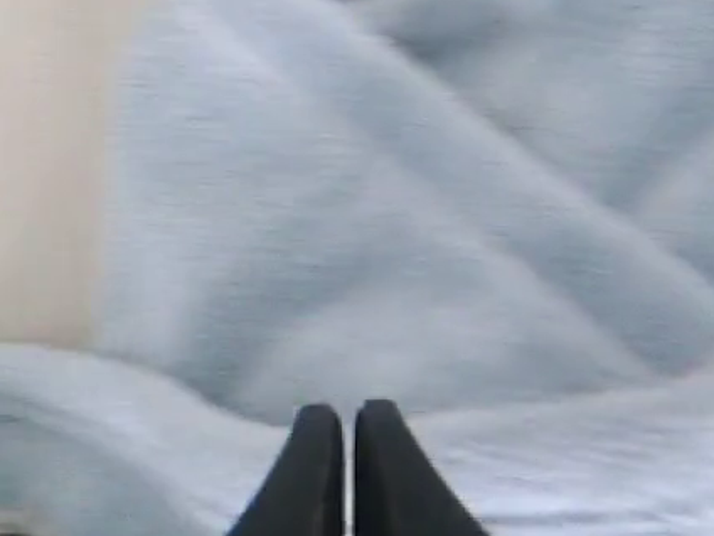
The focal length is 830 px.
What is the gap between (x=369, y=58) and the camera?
0.24 metres

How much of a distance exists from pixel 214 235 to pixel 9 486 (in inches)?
4.00

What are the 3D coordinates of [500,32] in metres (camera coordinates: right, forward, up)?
(0.041, 0.235, 0.067)

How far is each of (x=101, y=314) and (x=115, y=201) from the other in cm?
3.7

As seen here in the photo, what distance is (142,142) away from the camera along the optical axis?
0.27 metres

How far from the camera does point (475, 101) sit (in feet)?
0.78

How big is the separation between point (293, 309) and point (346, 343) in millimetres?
20

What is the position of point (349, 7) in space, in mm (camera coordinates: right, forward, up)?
(-2, 250, 79)

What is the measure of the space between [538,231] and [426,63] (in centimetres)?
6.1

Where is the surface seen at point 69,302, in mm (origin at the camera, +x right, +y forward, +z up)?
(-93, 270, -11)

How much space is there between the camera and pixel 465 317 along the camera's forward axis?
0.737ft

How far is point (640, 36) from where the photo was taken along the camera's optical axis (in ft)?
0.72

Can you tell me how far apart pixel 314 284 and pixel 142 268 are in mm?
58

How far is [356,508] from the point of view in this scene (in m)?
0.10

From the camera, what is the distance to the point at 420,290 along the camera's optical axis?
9.09 inches

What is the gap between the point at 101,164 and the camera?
0.27 m

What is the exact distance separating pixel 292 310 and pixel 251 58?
8.0 cm

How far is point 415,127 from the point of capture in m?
0.24
